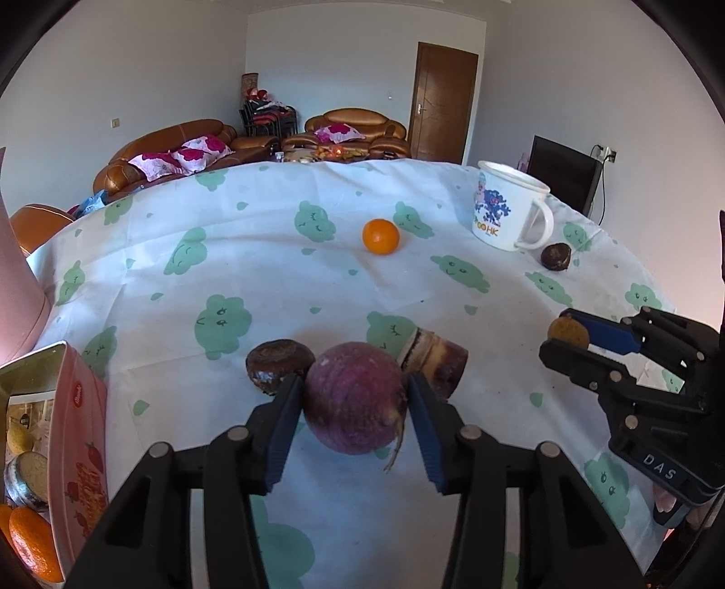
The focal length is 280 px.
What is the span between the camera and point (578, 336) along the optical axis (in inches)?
4.55

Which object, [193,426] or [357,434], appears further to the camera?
[193,426]

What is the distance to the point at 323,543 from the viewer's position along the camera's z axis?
0.09 meters

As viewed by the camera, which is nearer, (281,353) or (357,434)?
(357,434)

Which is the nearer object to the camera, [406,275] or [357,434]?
[357,434]

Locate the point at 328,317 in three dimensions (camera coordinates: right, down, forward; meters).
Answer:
(-0.019, 0.006, 0.200)

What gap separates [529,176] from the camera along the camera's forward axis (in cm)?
29.4

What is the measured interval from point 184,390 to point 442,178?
40.4cm

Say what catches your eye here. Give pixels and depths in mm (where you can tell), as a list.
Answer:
- dark brown water chestnut (279,365)
- round purple fruit (354,399): 101 mm

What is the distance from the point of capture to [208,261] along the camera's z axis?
244mm

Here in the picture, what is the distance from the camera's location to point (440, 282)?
238 millimetres

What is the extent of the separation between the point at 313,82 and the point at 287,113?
655 millimetres

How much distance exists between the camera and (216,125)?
2527mm

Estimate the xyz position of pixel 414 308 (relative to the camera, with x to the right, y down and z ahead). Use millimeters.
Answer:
(47, -1, 212)

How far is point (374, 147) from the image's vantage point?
9.213ft

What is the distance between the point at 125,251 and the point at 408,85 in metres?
4.28

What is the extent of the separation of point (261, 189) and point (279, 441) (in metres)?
0.29

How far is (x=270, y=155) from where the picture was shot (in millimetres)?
2756
